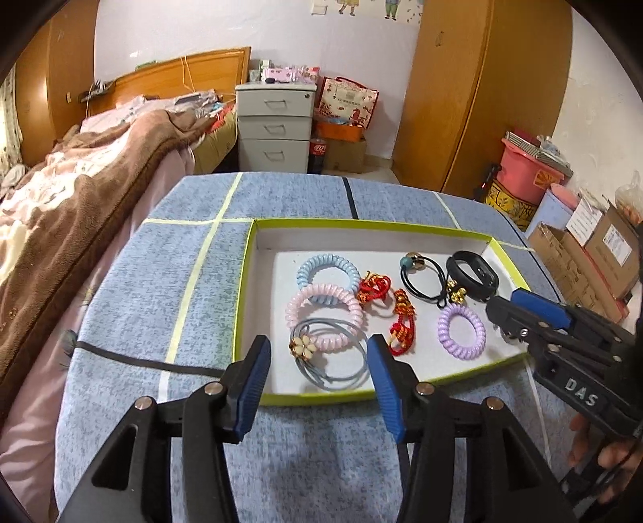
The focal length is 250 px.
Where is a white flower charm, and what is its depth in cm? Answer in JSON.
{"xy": [302, 349], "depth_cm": 14.7}
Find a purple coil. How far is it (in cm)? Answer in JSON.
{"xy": [463, 353], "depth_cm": 16.8}
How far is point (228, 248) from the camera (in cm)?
22.7
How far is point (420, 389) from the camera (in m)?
0.07
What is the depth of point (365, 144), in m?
1.40
